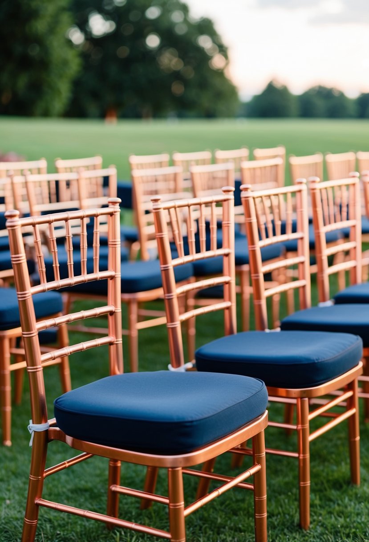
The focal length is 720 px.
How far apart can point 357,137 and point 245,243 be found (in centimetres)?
1113

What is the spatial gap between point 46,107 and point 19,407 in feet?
91.2

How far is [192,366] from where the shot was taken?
2.15 m

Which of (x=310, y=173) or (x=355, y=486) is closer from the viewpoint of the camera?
(x=355, y=486)

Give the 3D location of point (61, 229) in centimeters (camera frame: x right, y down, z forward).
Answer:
(-66, -22, 381)

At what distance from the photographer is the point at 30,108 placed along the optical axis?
96.6 feet

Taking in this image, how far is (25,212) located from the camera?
407cm

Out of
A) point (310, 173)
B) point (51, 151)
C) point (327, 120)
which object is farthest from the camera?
point (327, 120)

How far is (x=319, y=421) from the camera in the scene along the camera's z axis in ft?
9.37

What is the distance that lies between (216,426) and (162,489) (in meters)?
0.88

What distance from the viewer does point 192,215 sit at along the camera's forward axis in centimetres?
214

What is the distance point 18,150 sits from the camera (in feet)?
42.0

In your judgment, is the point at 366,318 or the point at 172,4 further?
the point at 172,4

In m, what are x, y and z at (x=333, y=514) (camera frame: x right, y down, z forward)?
(0.43, 0.71, 2.09)

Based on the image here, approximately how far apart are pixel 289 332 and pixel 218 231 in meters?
2.18

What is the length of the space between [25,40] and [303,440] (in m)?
28.1

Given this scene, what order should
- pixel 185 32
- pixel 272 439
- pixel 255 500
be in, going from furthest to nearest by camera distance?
pixel 185 32 > pixel 272 439 > pixel 255 500

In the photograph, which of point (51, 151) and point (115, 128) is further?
point (115, 128)

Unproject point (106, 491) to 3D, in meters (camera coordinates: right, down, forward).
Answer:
(-0.25, 0.71, 2.30)

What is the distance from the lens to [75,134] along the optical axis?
15445 millimetres

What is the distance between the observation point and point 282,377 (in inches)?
75.5

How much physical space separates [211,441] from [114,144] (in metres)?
13.3

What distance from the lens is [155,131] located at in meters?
16.5
